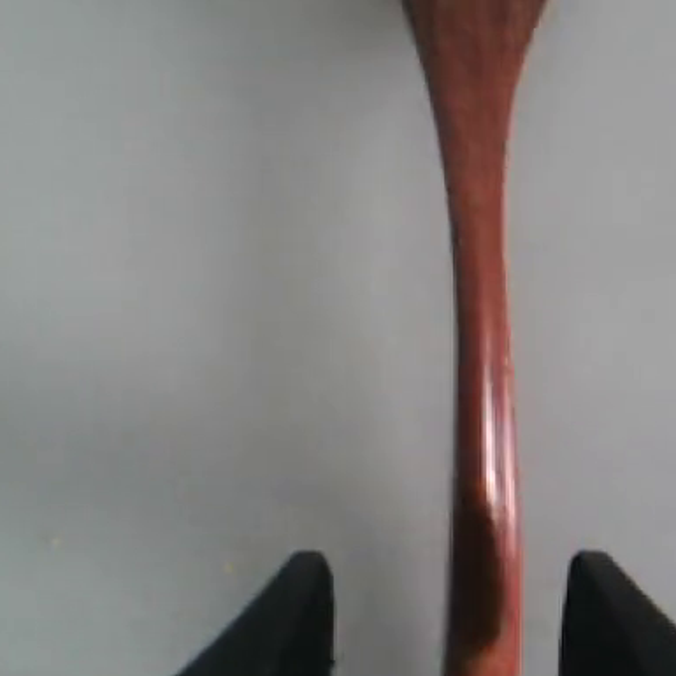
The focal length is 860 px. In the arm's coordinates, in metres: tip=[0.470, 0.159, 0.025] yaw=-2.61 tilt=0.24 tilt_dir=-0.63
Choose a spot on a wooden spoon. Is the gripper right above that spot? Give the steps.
Wooden spoon: at (471, 43)
Spot straight below the gripper: (463, 557)
Offset right in the image: about -0.001 m
Offset up in the image: about 0.082 m
Image right, in the arm's axes = (cos(yaw), sin(yaw)) = (cos(-2.61), sin(-2.61)) = (-0.862, -0.507)
Image up, in the arm's axes = (-sin(yaw), cos(yaw)) = (0.507, -0.862)
Move = offset right * image right + offset up * image up = -0.001 * (-0.862, -0.507) + 0.082 * (0.507, -0.862) = (0.042, -0.070) m
New position = tip + move = (0.470, 0.159) + (0.042, -0.070) = (0.512, 0.089) m
Distance to move = sqrt(0.042^2 + (-0.070)^2) = 0.082 m
Lined up (within 0.02 m)? 0.082 >= 0.02, so no
